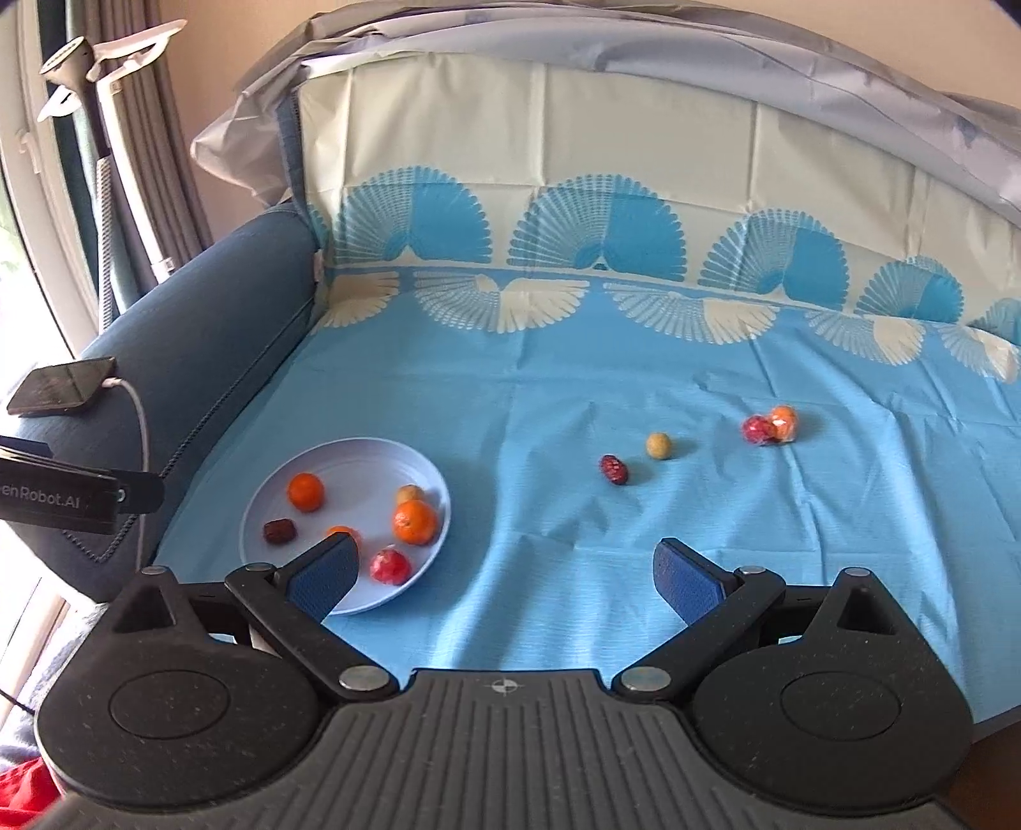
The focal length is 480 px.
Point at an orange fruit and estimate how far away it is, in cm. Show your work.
Pixel: (416, 523)
Edges: (392, 518), (437, 525)
Size in pixels = sqrt((437 - 392)^2 + (525 - 518)^2) = 46 px
Real size: about 3.8 cm
Distance = focal length * real size / size in pixels = 480 * 3.8 / 46 = 39.7 cm
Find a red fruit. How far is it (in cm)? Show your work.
Pixel: (391, 569)
Edges: (369, 566), (411, 566)
Size in pixels = 411 - 369 = 42 px
Real size: about 3.3 cm
Distance = focal length * real size / size in pixels = 480 * 3.3 / 42 = 37.7 cm
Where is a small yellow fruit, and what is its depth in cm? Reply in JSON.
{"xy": [657, 445], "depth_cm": 44.7}
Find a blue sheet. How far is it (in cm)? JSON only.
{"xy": [898, 477], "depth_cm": 38.7}
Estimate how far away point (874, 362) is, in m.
0.536
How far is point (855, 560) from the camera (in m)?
0.336
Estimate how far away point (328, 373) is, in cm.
58.4
